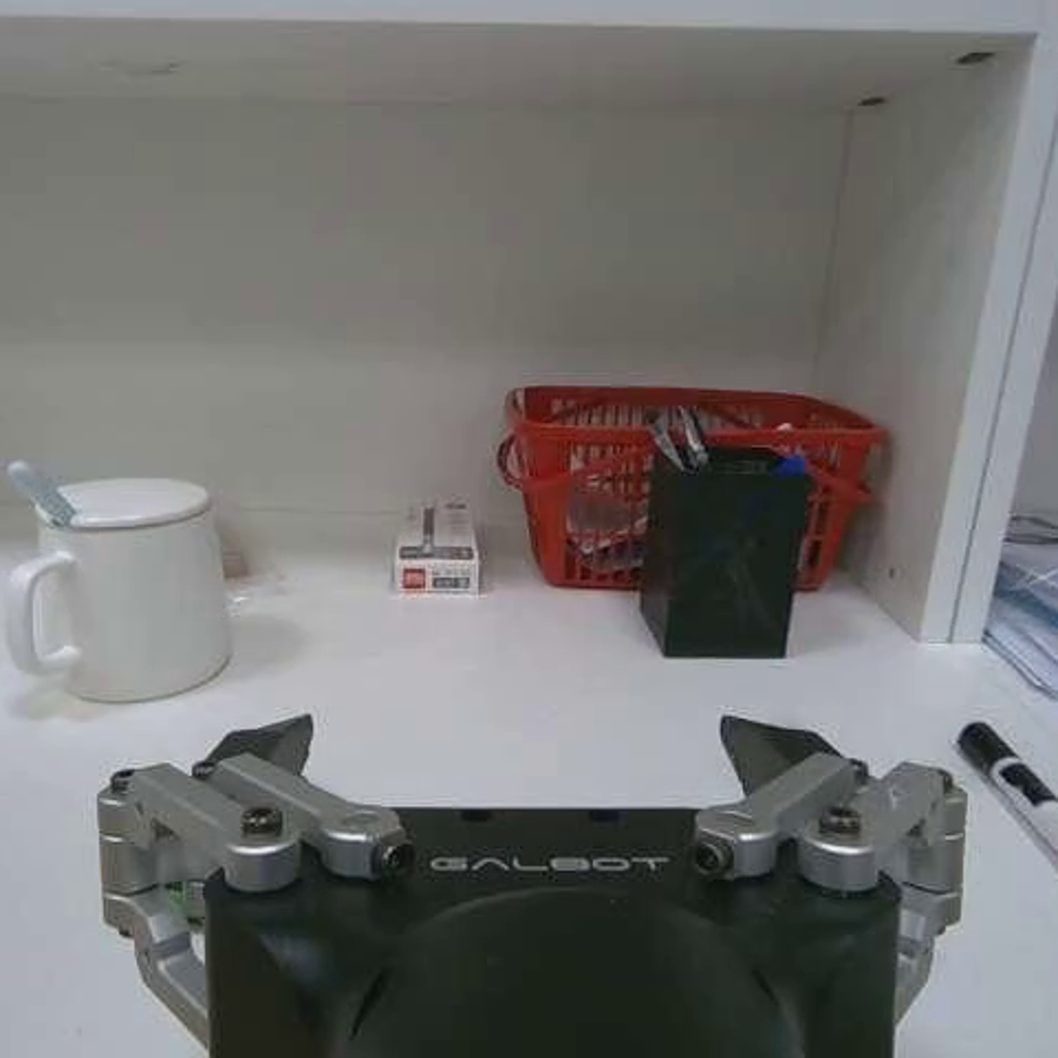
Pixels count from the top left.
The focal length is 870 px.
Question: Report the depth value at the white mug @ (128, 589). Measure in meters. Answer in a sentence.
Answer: The estimated depth of the white mug @ (128, 589) from the camera is 0.413 m.

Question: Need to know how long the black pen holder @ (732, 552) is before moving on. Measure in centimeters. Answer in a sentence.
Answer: The longest side of the black pen holder @ (732, 552) is approximately 12.4 cm.

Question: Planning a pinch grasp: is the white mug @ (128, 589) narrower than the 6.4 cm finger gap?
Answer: no

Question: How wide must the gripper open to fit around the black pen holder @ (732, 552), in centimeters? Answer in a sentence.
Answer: To fit around the black pen holder @ (732, 552), the fingers should spread 8.4 cm.

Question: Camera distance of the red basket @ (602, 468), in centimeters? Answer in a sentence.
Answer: Measured from the camera, the red basket @ (602, 468) is 54.1 cm away.

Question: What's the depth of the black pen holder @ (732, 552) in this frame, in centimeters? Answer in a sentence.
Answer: From the viewpoint of this photo, the black pen holder @ (732, 552) is 47.2 cm away.

